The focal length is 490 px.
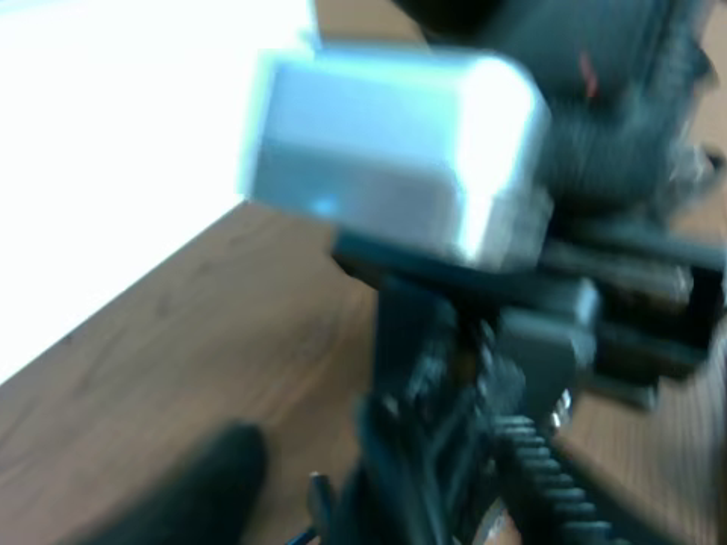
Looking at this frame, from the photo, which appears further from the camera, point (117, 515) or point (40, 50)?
point (40, 50)

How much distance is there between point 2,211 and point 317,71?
0.634 m

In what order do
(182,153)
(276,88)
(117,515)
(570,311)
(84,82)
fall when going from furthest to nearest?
(182,153) > (84,82) > (117,515) > (570,311) > (276,88)

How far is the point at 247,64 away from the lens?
2.705 ft

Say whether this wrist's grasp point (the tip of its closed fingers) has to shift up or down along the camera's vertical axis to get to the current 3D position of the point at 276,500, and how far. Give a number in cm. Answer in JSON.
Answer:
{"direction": "down", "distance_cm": 16.8}

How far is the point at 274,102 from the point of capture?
67mm

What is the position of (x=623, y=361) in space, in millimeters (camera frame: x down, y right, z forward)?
(23, 68, 125)

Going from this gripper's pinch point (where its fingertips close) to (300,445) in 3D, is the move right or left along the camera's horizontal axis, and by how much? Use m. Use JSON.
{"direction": "left", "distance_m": 0.063}

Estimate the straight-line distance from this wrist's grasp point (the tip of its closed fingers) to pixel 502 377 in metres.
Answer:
0.031

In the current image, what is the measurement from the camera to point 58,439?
1.698 ft

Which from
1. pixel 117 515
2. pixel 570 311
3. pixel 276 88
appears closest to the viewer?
pixel 276 88

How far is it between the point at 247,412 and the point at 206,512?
475 mm

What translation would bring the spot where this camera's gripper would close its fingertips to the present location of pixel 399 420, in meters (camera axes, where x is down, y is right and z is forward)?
(-0.001, 0.005, 0.014)

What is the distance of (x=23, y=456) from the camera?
508mm

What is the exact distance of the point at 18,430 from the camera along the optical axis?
0.534m

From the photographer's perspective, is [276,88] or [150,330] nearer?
[276,88]

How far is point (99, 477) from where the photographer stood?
1.567 feet

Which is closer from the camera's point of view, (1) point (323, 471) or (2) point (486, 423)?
(2) point (486, 423)

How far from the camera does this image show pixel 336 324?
1.982 ft

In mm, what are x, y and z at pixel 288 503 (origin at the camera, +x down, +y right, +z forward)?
(204, -66, 434)

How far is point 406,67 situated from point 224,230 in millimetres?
785

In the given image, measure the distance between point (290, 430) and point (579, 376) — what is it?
1.399 feet

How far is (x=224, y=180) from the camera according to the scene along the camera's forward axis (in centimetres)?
83.6

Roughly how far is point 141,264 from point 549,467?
74.6 cm

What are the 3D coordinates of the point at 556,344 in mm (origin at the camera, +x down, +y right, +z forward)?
(15, 41, 102)

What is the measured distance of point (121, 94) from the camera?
2.125 feet

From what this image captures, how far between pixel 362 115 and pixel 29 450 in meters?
0.600
